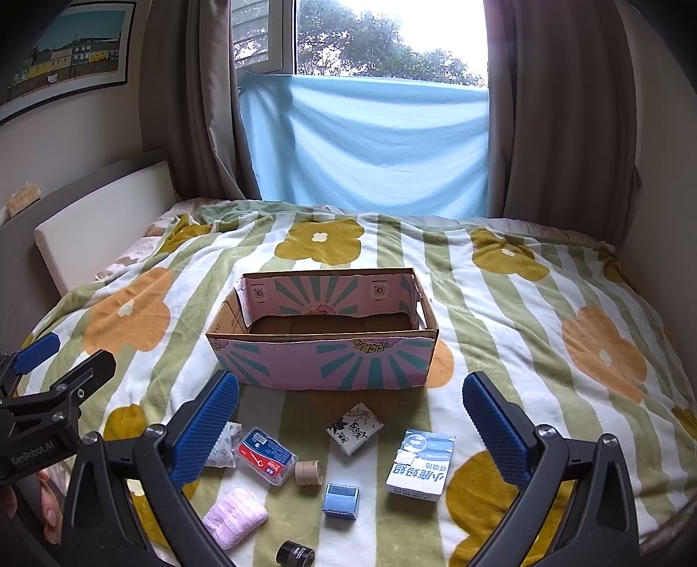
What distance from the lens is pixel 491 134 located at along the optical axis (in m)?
0.77

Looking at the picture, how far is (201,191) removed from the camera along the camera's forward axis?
104.1 cm

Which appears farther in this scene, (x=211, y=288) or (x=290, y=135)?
(x=290, y=135)

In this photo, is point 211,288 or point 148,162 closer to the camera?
point 211,288

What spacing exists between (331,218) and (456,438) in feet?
2.38

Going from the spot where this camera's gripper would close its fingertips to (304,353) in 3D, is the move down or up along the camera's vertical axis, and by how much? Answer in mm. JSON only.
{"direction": "down", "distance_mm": 34}

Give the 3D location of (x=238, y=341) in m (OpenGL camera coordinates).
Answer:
(-0.145, -0.057, -0.328)

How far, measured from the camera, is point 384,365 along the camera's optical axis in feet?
1.12

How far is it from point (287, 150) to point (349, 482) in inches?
47.45

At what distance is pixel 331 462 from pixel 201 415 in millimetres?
283

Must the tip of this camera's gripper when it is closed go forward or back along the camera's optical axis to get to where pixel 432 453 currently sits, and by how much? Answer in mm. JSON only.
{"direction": "forward", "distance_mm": 136}

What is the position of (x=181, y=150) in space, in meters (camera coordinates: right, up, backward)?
(-0.773, 0.681, -0.915)

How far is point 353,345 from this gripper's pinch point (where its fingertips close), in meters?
0.20

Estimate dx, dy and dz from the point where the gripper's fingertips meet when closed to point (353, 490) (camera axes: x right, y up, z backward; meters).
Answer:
(0.004, -0.181, -0.118)

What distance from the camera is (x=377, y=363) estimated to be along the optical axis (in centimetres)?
34.1

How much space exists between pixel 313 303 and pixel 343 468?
291mm

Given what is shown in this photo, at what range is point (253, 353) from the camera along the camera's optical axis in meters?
0.34

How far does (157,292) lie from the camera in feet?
1.63

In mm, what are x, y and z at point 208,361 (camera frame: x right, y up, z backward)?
(-246, -110, -413)

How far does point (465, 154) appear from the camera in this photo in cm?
92.8

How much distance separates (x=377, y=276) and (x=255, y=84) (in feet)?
3.63

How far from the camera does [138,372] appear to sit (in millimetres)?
381

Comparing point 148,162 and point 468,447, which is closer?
point 468,447

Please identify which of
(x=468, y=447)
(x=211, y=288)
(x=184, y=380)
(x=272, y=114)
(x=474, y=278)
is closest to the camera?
(x=468, y=447)

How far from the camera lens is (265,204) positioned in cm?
90.3

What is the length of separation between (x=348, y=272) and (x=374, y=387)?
0.20 meters

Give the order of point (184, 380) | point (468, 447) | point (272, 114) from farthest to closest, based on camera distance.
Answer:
point (272, 114)
point (184, 380)
point (468, 447)
